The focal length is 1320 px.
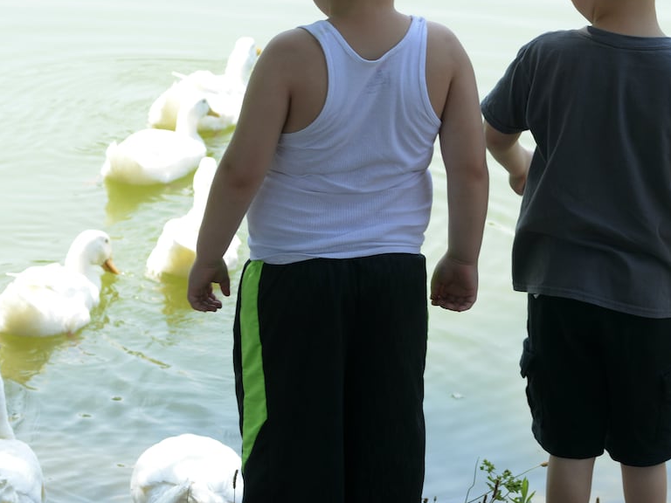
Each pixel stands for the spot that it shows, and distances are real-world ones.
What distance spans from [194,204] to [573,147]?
545 centimetres

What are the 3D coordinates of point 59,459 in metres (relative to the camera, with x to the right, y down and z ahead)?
(-1.19, 0.90, 5.70)

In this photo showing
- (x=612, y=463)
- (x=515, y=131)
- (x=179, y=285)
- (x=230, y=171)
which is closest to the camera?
(x=230, y=171)

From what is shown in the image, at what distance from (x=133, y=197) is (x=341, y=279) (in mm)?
6089

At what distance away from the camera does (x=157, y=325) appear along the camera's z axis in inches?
281

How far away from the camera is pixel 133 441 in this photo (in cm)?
584

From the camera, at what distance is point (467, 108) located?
303 cm

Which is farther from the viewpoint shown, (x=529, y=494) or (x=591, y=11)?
(x=529, y=494)

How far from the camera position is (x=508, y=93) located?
3.43 meters

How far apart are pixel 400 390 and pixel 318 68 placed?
763 millimetres

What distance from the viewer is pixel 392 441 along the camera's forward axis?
3.06 metres

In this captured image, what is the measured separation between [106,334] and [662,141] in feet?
14.4

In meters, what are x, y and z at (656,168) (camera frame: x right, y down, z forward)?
(0.80, -0.21, 3.29)

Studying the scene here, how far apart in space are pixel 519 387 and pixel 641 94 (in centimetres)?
331

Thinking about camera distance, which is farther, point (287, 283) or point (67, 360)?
point (67, 360)

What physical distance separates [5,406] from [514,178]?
9.42ft

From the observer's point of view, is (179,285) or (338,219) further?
(179,285)

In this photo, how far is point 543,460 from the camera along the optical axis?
574 centimetres

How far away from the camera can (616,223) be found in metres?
3.31

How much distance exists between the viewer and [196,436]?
16.6ft

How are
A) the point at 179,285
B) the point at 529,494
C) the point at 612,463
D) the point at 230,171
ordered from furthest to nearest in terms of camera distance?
the point at 179,285 → the point at 612,463 → the point at 529,494 → the point at 230,171

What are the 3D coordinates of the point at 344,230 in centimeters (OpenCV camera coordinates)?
(2, -5, 298)

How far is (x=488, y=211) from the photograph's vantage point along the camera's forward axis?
27.6 ft
